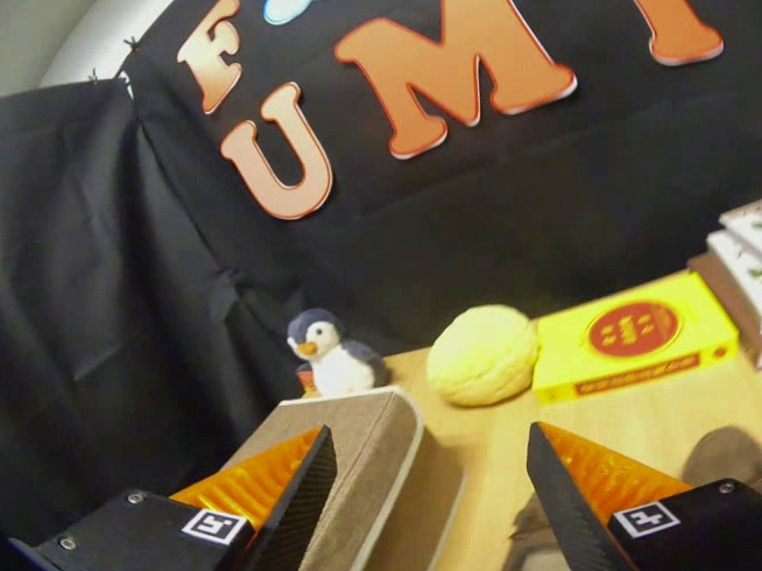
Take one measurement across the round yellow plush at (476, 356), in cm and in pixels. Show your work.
Real size ≈ 14.7 cm
Endpoints: (429, 356), (536, 356)
Apparent size = 536 - 429 = 107 px
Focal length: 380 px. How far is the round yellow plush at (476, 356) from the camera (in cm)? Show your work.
Depth = focal length × real size / apparent size = 380 × 14.7 / 107 = 52.2 cm
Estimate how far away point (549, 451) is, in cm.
12.2
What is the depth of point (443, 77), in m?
0.589
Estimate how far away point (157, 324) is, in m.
0.846
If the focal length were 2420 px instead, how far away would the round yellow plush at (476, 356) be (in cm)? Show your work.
Depth = focal length × real size / apparent size = 2420 × 14.7 / 107 = 332.5 cm
